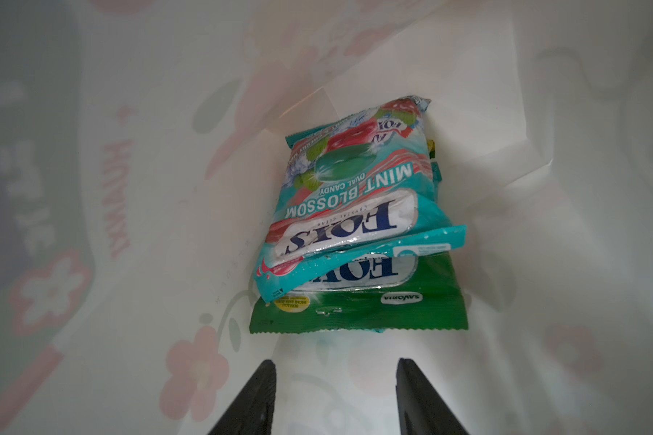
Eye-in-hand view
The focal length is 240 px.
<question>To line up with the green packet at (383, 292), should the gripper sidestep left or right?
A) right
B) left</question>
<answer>A) right</answer>
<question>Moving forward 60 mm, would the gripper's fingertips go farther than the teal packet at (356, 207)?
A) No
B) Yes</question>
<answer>A) No</answer>
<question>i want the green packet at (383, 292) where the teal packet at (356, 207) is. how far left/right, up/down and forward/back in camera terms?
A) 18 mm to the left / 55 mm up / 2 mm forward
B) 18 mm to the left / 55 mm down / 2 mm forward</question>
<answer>A) 18 mm to the left / 55 mm up / 2 mm forward</answer>
